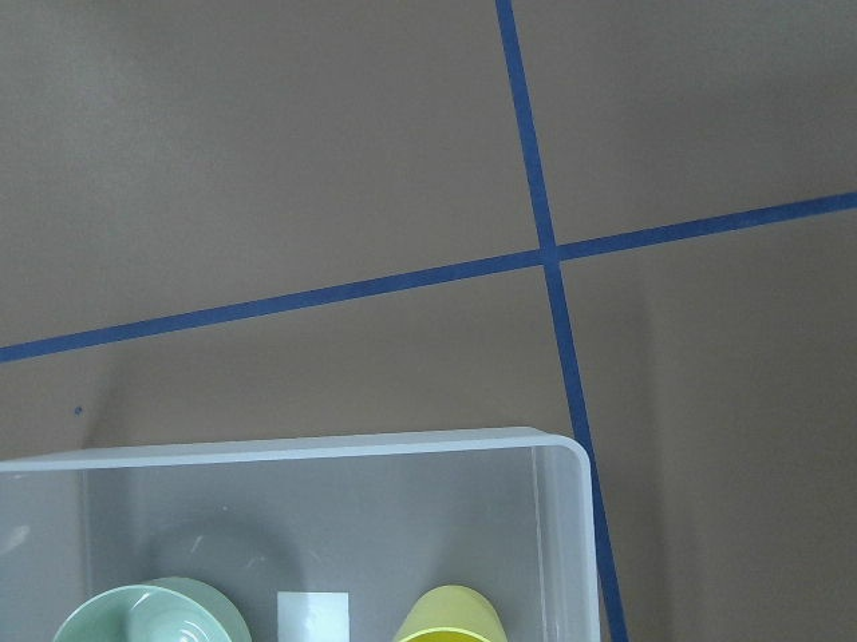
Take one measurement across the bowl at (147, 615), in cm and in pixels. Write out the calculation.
Real size ≈ 9.2 cm
Edges: (75, 609), (237, 609)
Apparent size = 237 - 75 = 162 px
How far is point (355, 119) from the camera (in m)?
0.395
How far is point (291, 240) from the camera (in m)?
0.396
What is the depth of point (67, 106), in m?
0.409
